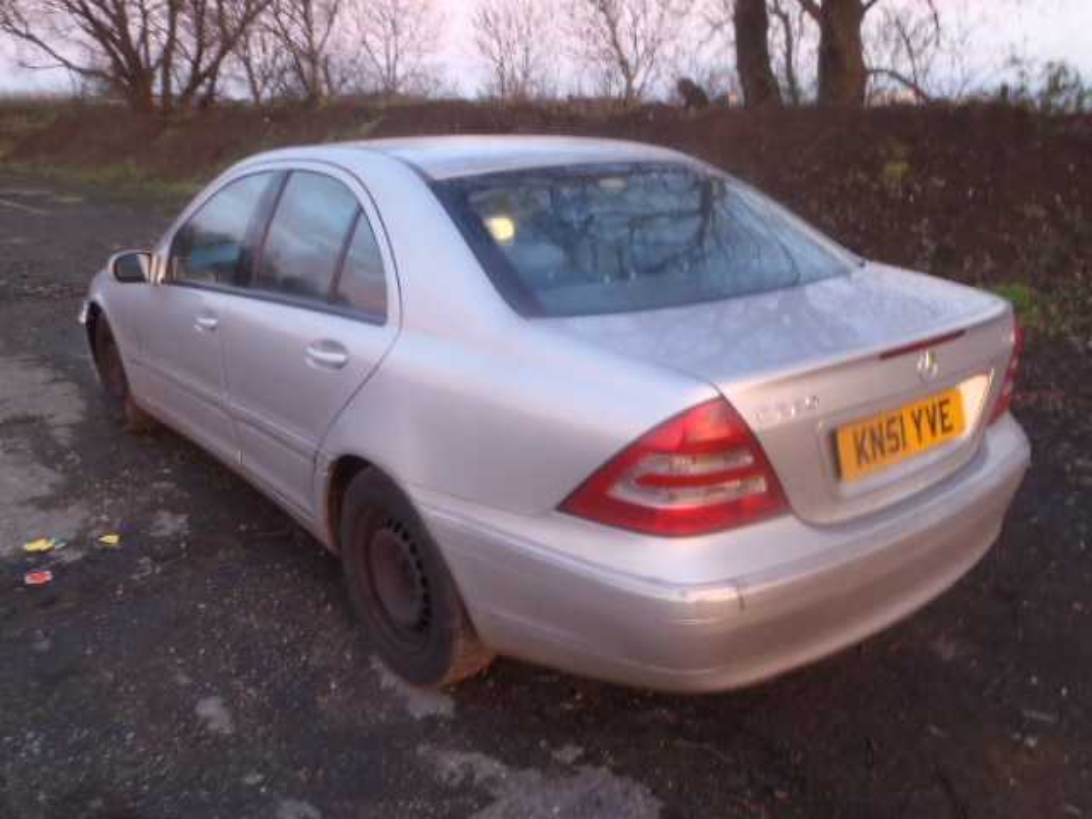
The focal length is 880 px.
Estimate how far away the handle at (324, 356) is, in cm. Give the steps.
Opposite edges: (305, 350), (349, 357)
Physical size ~ 11.5 cm
Size in pixels = sqrt((349 - 305)**2 + (357 - 350)**2) = 45 px
Depth = focal length * physical size / size in pixels = 880 * 11.5 / 45 = 224.9 cm
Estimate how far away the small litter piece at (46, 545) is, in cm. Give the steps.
Opposite edges: (22, 547), (65, 543)
Physical size ~ 15.3 cm
Size in pixels = sqrt((65 - 22)**2 + (547 - 543)**2) = 43 px
Depth = focal length * physical size / size in pixels = 880 * 15.3 / 43 = 313.1 cm
